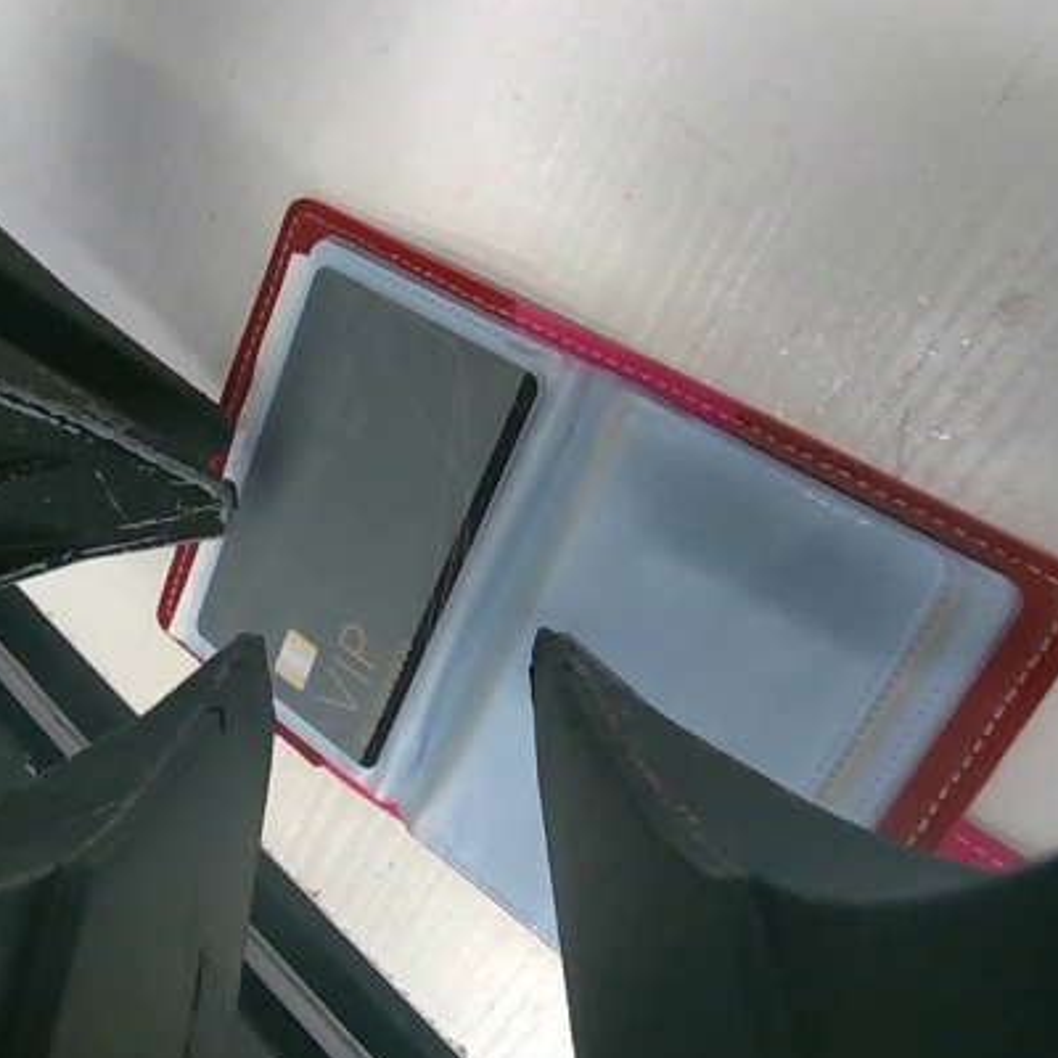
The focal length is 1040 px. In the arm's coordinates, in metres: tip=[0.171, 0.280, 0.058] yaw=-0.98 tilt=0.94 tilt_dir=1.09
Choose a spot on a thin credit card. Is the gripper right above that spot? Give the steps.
Thin credit card: at (395, 419)
Spot straight below the gripper: (534, 617)
Offset right in the picture: about -0.029 m
Offset up in the picture: about 0.035 m
Picture right, in the arm's axes = (cos(yaw), sin(yaw)) = (cos(-0.98), sin(-0.98)) = (0.557, -0.830)
Picture up, in the arm's axes = (-sin(yaw), cos(yaw)) = (0.830, 0.557)
Move = offset right * picture right + offset up * picture up = -0.029 * (0.557, -0.830) + 0.035 * (0.830, 0.557) = (0.013, 0.044) m
Target = tip + move = (0.171, 0.280) + (0.013, 0.044) = (0.184, 0.324) m
Length of the move = sqrt(0.013^2 + 0.044^2) = 0.046 m
Lined up (within 0.02 m)? 0.046 >= 0.02, so no
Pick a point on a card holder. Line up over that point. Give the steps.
Card holder: at (853, 636)
Spot straight below the gripper: (534, 617)
Offset right in the picture: about 0.053 m
Offset up in the picture: about 0.002 m
Picture right, in the arm's axes = (cos(yaw), sin(yaw)) = (cos(-0.98), sin(-0.98)) = (0.557, -0.830)
Picture up, in the arm's axes = (-sin(yaw), cos(yaw)) = (0.830, 0.557)
Move = offset right * picture right + offset up * picture up = 0.053 * (0.557, -0.830) + 0.002 * (0.830, 0.557) = (0.031, -0.043) m
Target = tip + move = (0.171, 0.280) + (0.031, -0.043) = (0.202, 0.237) m
Length of the move = sqrt(0.031^2 + (-0.043)^2) = 0.053 m
Already lined up (within 0.02 m)? 0.053 >= 0.02, so no
